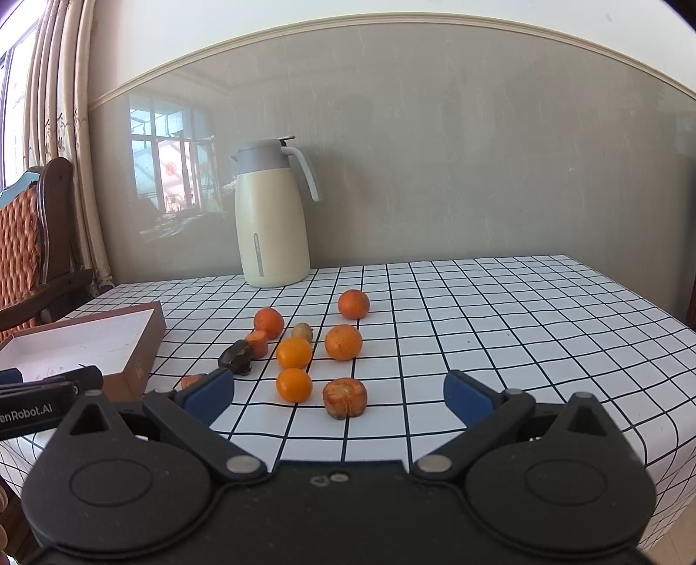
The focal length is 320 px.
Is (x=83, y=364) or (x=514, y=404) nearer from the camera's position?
(x=514, y=404)

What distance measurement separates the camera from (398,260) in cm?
68.3

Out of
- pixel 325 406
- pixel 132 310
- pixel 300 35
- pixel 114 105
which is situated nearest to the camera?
pixel 325 406

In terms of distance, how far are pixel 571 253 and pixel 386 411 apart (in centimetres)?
66.4

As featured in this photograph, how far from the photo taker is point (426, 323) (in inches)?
15.56

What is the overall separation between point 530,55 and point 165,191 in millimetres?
928

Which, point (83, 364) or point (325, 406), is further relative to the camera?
point (83, 364)

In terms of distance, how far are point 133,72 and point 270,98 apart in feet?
1.49

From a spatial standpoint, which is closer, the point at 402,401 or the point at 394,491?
the point at 394,491

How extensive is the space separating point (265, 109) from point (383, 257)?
416 millimetres

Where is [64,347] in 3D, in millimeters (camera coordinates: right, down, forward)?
(-454, 84, 386)

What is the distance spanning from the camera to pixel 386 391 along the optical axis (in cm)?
27.9

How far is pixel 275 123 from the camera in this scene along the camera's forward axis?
2.012 ft

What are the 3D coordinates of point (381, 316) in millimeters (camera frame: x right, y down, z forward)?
(54, 27, 432)

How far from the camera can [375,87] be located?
568 millimetres

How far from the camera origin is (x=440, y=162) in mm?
607

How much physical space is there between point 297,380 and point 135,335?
0.32 m

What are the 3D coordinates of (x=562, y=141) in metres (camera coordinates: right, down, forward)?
(0.502, -0.349, 0.548)

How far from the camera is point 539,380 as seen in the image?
9.96 inches

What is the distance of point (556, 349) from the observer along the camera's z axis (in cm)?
29.3

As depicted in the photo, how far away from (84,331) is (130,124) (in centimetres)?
57.5

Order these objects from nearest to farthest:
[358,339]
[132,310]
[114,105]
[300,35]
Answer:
1. [358,339]
2. [132,310]
3. [300,35]
4. [114,105]

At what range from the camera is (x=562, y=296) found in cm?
41.5
